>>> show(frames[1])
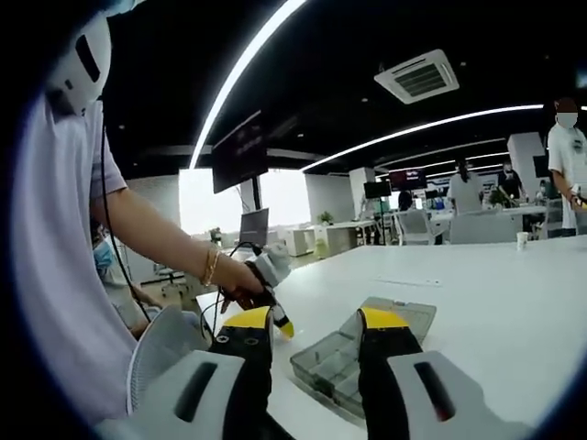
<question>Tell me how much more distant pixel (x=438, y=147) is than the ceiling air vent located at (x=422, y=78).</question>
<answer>296 cm</answer>
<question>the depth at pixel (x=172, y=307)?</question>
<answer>27 cm</answer>
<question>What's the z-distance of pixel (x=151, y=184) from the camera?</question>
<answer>340 cm</answer>
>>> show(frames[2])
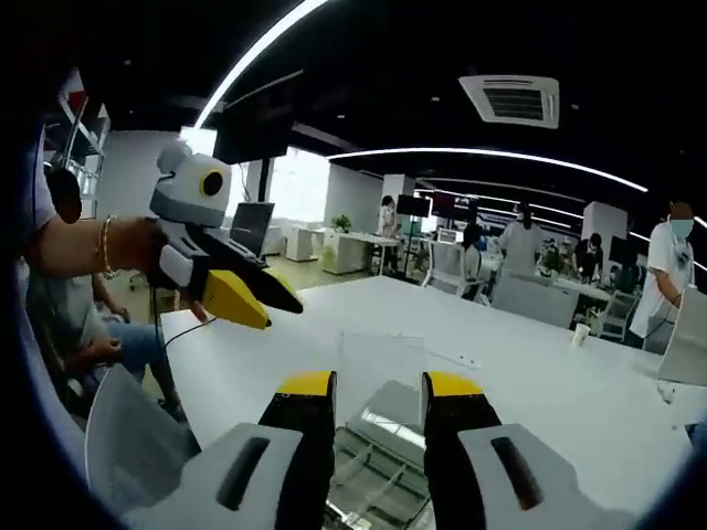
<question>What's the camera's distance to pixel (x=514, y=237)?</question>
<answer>208 cm</answer>
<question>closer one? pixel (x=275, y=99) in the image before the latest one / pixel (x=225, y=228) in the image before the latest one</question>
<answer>pixel (x=275, y=99) in the image before the latest one</answer>
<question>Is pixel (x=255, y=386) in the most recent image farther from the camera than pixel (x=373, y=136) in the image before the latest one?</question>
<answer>no</answer>
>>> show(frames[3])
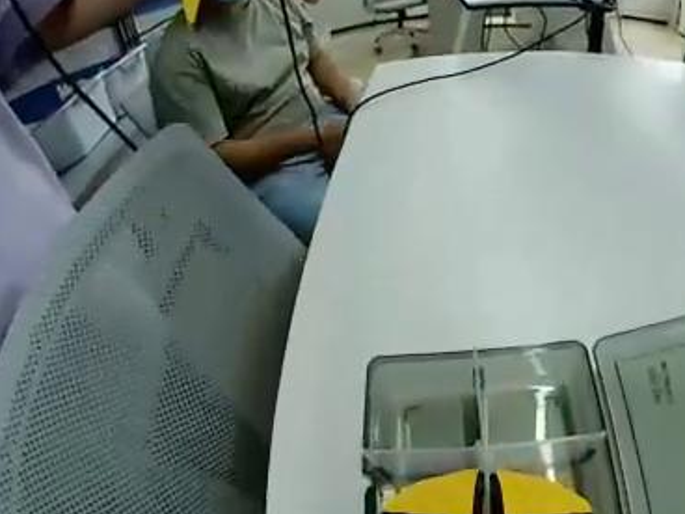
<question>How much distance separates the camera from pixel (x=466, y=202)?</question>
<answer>34 cm</answer>
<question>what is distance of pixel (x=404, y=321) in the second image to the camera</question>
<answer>80 cm</answer>
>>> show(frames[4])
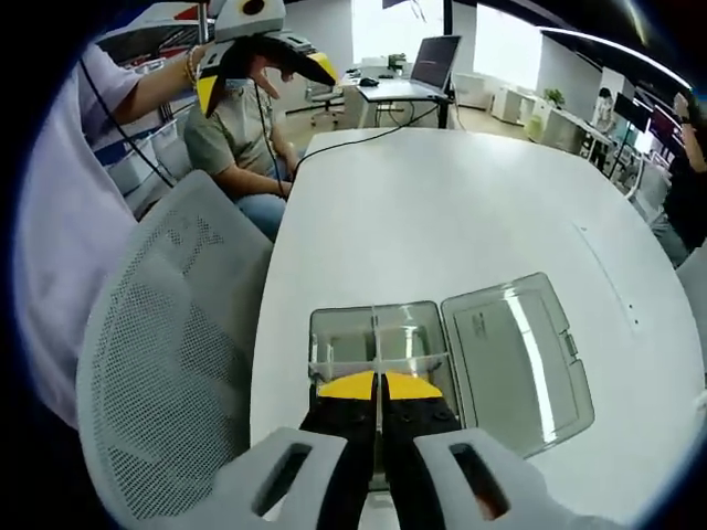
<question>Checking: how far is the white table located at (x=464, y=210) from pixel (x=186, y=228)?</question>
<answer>41 cm</answer>
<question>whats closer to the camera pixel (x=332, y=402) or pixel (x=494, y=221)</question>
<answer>pixel (x=332, y=402)</answer>
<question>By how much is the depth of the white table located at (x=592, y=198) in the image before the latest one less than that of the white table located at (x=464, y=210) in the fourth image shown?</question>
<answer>6 cm</answer>
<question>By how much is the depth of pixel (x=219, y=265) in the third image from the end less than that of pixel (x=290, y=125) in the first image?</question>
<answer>320 cm</answer>
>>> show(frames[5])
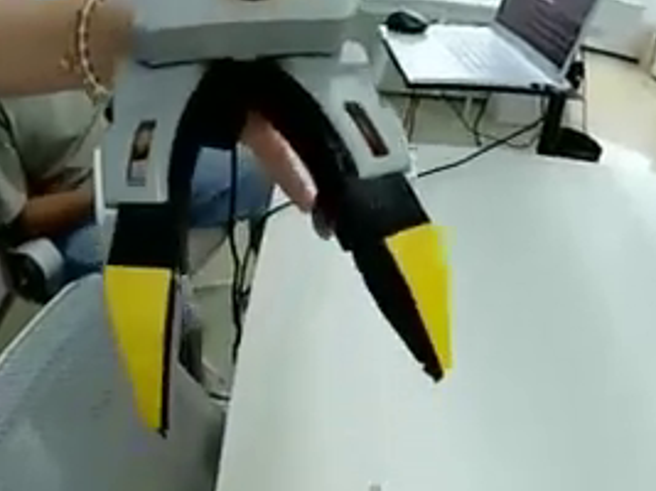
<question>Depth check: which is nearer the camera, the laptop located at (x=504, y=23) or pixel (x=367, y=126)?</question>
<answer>pixel (x=367, y=126)</answer>
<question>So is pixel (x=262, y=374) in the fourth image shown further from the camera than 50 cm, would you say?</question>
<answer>no</answer>
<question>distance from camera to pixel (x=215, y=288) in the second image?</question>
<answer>10 cm</answer>
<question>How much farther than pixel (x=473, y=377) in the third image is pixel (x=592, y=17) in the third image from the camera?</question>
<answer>45 cm</answer>
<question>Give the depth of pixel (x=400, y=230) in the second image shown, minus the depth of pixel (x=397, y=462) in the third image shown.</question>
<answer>447 cm</answer>
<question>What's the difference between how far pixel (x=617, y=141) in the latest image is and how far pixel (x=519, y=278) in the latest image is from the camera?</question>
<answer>218 cm</answer>
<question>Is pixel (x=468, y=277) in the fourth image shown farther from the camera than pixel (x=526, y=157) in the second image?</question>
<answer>no</answer>
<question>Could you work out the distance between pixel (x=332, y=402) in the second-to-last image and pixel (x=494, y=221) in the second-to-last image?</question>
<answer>37 cm</answer>
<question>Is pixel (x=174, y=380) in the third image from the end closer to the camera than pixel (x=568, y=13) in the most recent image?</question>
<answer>yes</answer>
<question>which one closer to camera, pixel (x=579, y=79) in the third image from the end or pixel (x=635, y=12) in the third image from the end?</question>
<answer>pixel (x=579, y=79) in the third image from the end</answer>
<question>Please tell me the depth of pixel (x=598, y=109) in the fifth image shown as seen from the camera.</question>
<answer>312 cm</answer>
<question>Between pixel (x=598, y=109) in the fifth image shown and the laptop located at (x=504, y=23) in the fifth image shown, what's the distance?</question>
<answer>266 cm</answer>
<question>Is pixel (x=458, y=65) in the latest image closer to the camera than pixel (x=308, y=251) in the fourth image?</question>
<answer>no</answer>
